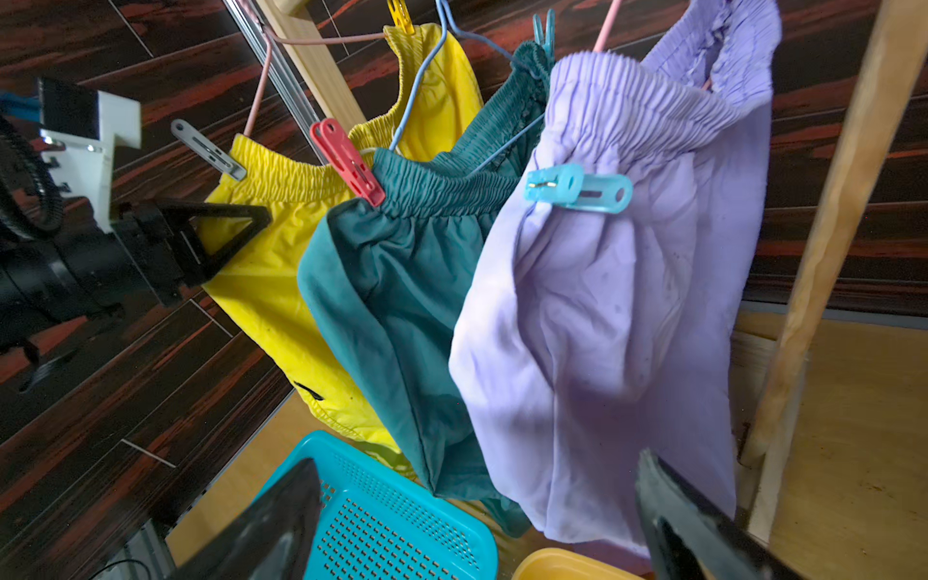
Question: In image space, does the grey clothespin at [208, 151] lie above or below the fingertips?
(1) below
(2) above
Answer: 2

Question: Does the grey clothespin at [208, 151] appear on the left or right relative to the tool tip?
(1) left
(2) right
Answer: 1

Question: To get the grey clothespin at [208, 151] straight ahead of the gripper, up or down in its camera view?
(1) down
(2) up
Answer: 2

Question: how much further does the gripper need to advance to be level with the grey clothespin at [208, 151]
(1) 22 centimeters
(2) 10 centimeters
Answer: 1

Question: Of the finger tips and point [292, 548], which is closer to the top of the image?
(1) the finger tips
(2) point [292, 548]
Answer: 1

